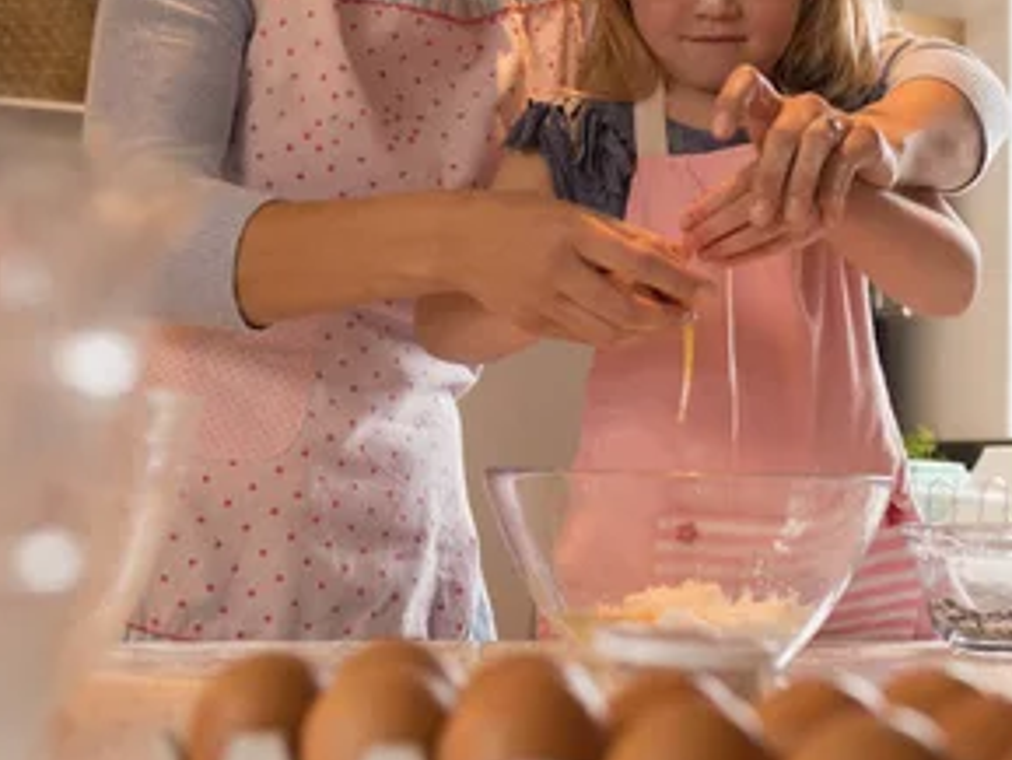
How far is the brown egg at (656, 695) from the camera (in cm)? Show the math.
Endpoints: (606, 724), (698, 678)
Real size ≈ 2.0 cm
Apparent size = √((698 - 606)² + (724 - 678)²) = 103 px
Focal length ≈ 1940 px
Distance = focal length · real size / apparent size = 1940 · 2.0 / 103 = 37.7 cm
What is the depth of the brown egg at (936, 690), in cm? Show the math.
Endpoints: (883, 687), (977, 695)
Real size ≈ 2.2 cm
Apparent size = √((977 - 883)² + (695 - 687)²) = 94 px
Distance = focal length · real size / apparent size = 1940 · 2.2 / 94 = 45.4 cm
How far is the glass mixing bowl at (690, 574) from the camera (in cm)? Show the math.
Endpoints: (491, 498), (889, 505)
Real size ≈ 15.3 cm
Apparent size = √((889 - 491)² + (505 - 498)²) = 398 px
Distance = focal length · real size / apparent size = 1940 · 15.3 / 398 = 74.6 cm
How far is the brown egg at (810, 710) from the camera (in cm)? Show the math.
Endpoints: (762, 737), (865, 683)
Real size ≈ 2.5 cm
Apparent size = √((865 - 762)² + (737 - 683)²) = 116 px
Distance = focal length · real size / apparent size = 1940 · 2.5 / 116 = 41.8 cm
